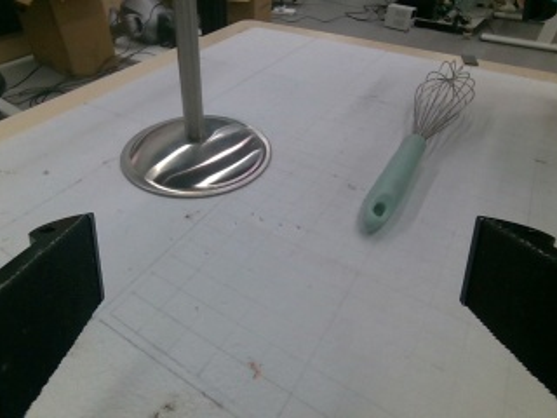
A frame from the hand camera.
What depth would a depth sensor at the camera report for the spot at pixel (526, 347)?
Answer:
70 millimetres.
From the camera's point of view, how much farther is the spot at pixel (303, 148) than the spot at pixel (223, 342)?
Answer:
168 millimetres.
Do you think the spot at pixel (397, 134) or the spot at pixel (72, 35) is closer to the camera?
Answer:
The spot at pixel (397, 134).
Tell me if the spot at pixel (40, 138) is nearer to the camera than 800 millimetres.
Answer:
Yes.
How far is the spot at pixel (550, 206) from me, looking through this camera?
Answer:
341 millimetres.
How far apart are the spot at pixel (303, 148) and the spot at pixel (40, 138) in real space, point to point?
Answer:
279 millimetres.
